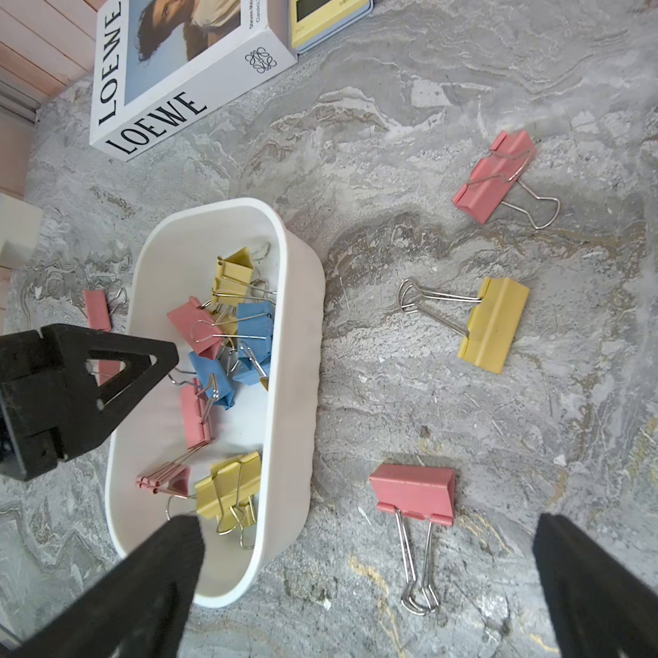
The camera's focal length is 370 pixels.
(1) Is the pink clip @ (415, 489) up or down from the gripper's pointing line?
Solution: Down
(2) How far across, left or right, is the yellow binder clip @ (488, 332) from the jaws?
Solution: 6.7 cm right
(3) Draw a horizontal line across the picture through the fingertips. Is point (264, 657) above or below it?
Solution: Below
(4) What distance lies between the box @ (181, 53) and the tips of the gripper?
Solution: 44.5 cm
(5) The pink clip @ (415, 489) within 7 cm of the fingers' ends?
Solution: Nope
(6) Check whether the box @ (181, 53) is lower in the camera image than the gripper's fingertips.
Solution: Nope
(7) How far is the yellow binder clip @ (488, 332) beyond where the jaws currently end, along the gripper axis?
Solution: 12.7 cm
